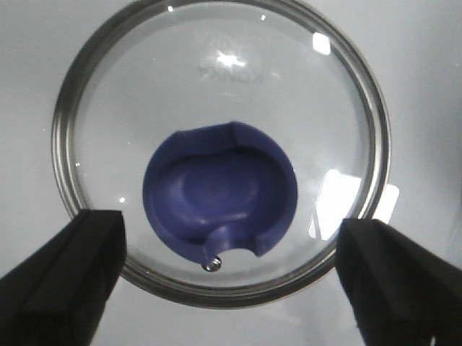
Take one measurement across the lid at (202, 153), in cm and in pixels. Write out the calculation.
Physical size ≈ 18.1 cm
Edge pixels: (53, 153), (388, 153)
Size in the image = 388 − 53 = 335 px
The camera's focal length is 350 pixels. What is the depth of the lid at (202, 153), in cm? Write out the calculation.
Depth = focal length × physical size / size in the image = 350 × 18.1 / 335 = 18.9 cm
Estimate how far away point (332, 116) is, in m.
0.19
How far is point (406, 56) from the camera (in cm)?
18.3
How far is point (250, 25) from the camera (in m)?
0.18
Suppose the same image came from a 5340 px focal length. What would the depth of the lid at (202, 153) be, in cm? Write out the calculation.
Depth = focal length × physical size / size in the image = 5340 × 18.1 / 335 = 288.5 cm
